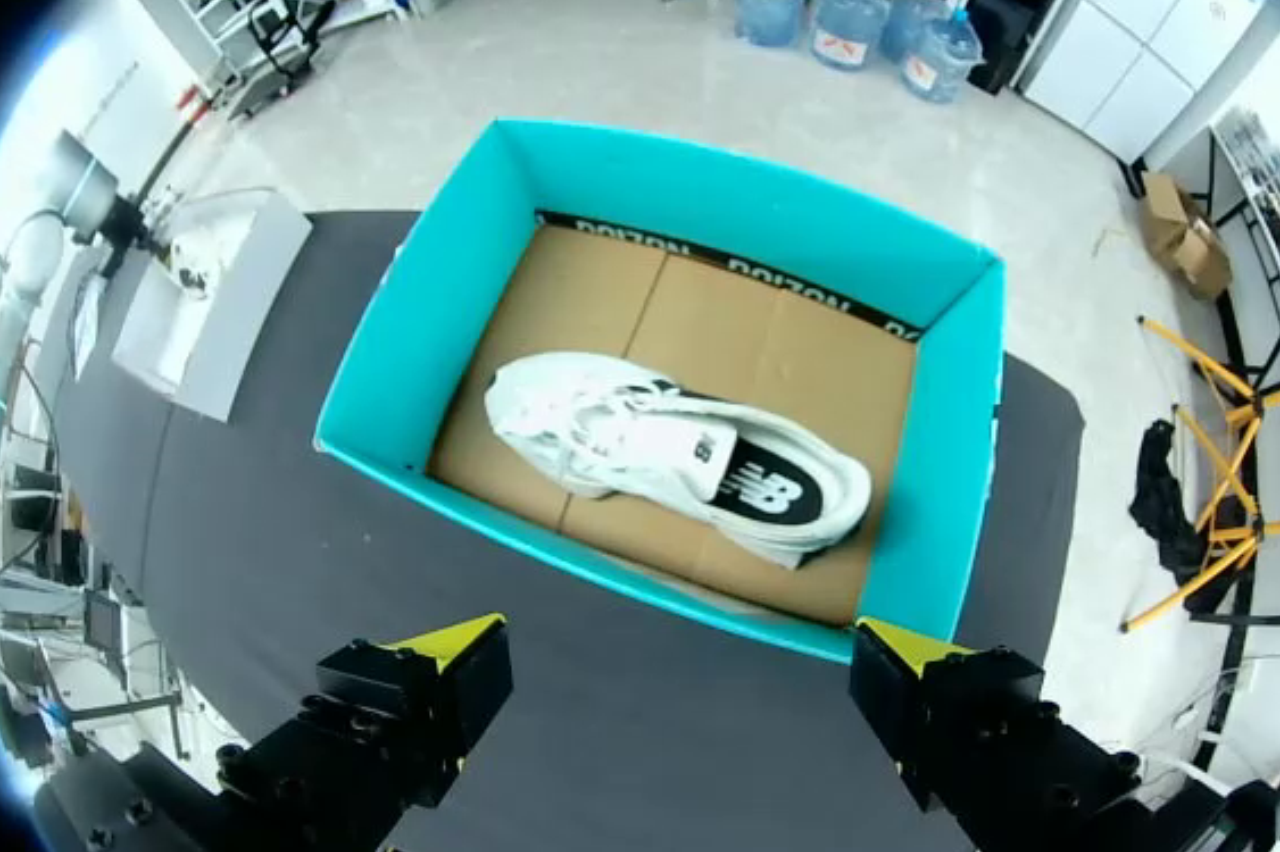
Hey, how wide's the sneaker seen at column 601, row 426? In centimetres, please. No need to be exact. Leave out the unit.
7
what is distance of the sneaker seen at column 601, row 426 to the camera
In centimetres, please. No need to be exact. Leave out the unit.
31
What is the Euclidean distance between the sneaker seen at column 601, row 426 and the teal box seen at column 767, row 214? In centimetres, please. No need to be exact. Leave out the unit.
20
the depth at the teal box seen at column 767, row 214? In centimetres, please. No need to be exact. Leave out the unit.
33
